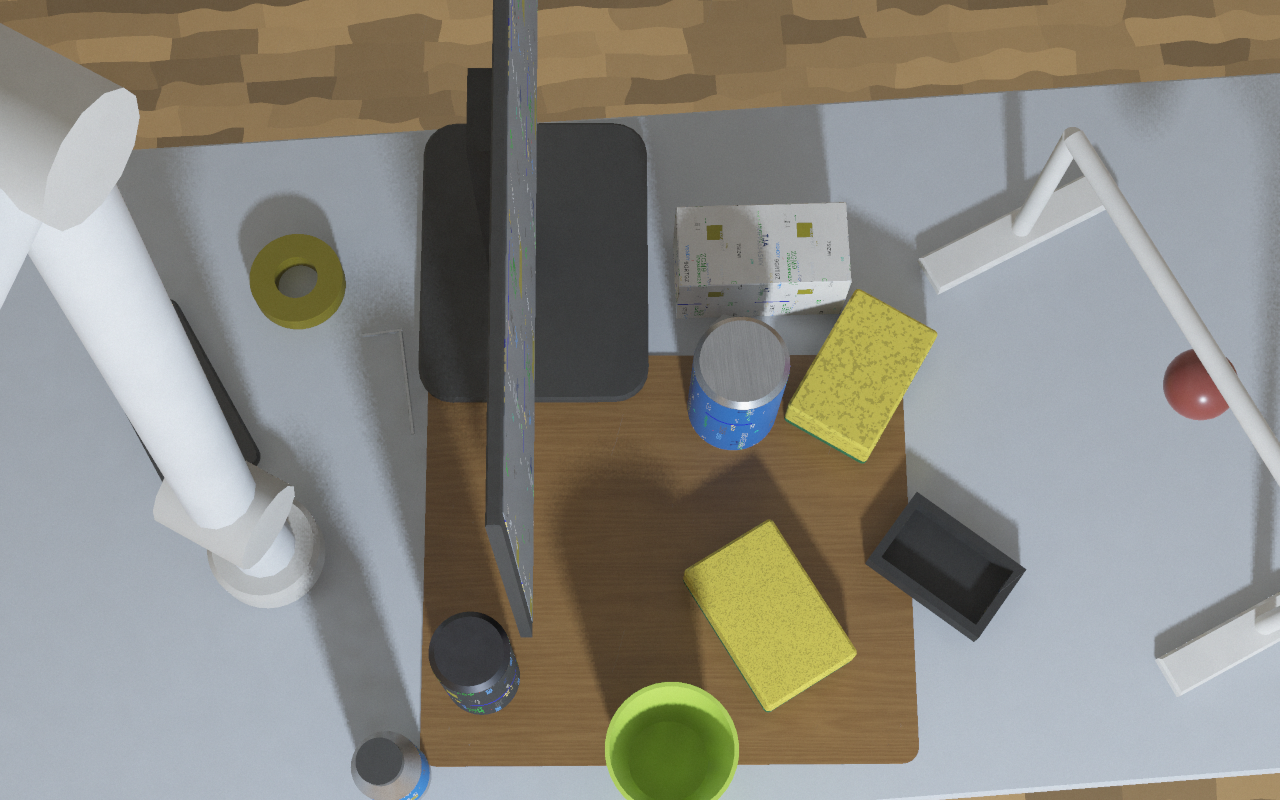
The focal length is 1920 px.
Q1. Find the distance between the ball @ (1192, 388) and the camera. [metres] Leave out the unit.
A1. 1.26

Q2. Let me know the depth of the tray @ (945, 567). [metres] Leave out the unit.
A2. 1.39

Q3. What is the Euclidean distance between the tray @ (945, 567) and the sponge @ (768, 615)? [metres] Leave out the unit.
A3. 0.14

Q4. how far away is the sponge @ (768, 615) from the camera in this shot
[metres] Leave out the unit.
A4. 1.35

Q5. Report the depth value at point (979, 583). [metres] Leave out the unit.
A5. 1.39

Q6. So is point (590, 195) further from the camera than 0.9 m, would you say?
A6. Yes.

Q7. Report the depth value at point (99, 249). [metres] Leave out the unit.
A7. 0.81

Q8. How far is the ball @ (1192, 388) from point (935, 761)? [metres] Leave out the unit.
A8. 0.32

